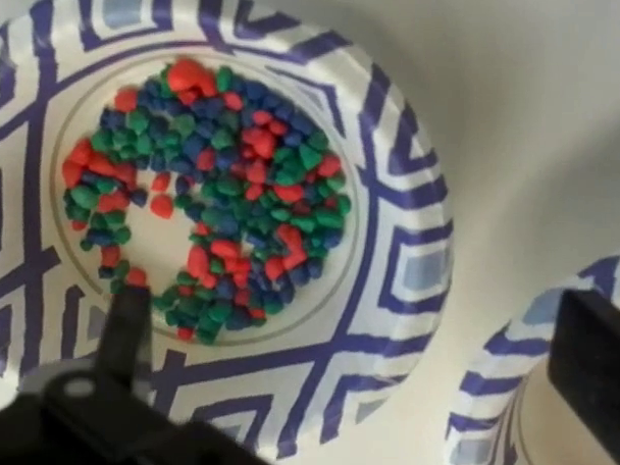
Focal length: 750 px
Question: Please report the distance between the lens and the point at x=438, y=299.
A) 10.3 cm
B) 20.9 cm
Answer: B) 20.9 cm

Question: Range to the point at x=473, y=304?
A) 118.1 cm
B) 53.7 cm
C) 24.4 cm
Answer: C) 24.4 cm

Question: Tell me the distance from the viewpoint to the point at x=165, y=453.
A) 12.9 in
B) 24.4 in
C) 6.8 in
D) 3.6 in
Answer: D) 3.6 in

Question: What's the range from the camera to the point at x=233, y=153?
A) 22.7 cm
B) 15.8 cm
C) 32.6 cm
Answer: A) 22.7 cm

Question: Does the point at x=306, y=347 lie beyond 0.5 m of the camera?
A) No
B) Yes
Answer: A) No

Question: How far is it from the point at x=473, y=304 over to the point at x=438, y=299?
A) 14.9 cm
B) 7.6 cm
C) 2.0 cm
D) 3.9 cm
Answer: D) 3.9 cm

